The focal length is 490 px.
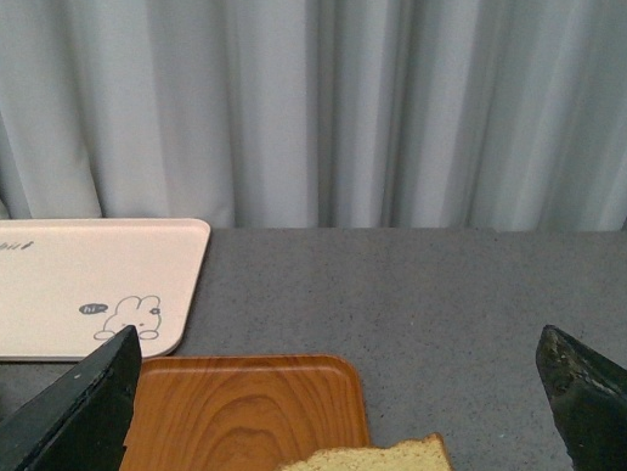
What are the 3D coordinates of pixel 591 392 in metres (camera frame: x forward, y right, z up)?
(0.086, 0.048, -0.027)

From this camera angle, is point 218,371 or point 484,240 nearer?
point 218,371

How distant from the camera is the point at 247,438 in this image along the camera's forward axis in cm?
40.3

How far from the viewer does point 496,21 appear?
601 mm

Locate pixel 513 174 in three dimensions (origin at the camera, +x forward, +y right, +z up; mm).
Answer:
(696, 282, 86)

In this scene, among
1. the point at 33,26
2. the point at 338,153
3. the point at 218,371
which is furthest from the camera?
the point at 338,153

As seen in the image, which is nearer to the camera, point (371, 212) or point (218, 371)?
point (218, 371)

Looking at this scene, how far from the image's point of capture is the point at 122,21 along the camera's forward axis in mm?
540

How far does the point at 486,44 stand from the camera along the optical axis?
60.8 centimetres

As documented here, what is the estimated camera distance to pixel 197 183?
0.661 metres

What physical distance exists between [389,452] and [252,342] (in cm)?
19.1

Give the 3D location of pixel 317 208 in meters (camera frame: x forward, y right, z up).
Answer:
(0.702, 0.005, 0.039)

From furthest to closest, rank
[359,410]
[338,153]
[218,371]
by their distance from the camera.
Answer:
1. [338,153]
2. [218,371]
3. [359,410]

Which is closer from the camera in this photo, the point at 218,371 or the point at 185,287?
the point at 218,371

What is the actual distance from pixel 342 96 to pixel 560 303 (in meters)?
0.366

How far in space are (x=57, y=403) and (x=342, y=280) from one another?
0.536 metres

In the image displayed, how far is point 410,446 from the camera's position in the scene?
0.365 meters

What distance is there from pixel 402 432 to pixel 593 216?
495 mm

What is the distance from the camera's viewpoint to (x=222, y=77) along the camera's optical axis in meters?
0.603

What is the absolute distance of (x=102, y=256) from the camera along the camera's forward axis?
63.0 cm

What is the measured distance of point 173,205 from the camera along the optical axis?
671 millimetres

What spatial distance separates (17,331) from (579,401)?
56.0cm

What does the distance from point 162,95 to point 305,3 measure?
0.666 feet
